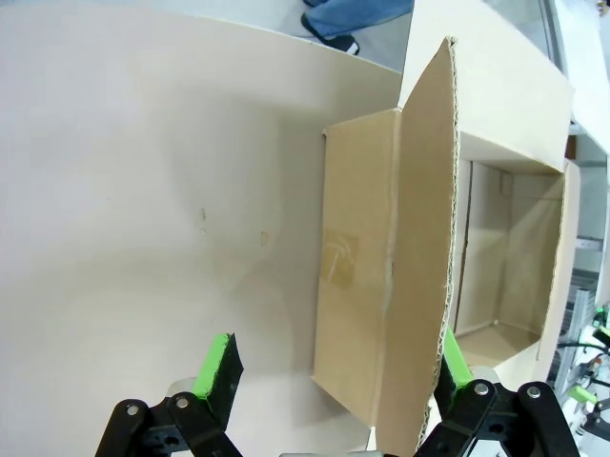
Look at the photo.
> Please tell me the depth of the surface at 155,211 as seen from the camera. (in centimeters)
25.3cm.
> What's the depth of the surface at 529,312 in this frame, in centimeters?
43.6cm.
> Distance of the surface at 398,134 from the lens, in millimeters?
211mm.
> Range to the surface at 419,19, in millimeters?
209mm.
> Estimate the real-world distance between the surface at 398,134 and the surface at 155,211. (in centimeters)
18.7cm.
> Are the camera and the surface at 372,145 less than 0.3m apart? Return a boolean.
True
